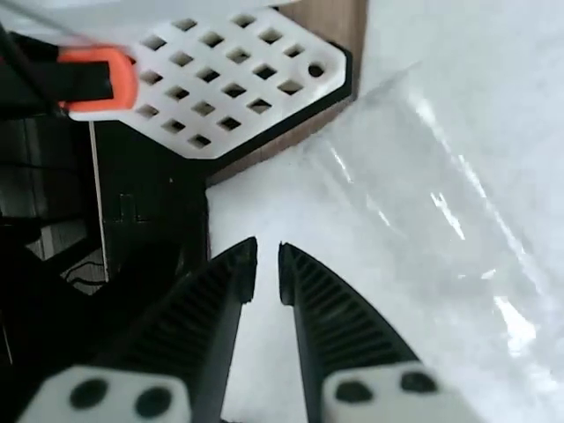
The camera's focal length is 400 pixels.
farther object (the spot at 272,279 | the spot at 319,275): The spot at 272,279
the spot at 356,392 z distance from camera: 74mm
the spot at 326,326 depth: 97mm
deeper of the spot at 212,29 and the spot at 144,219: The spot at 144,219
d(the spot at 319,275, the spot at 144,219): 76mm
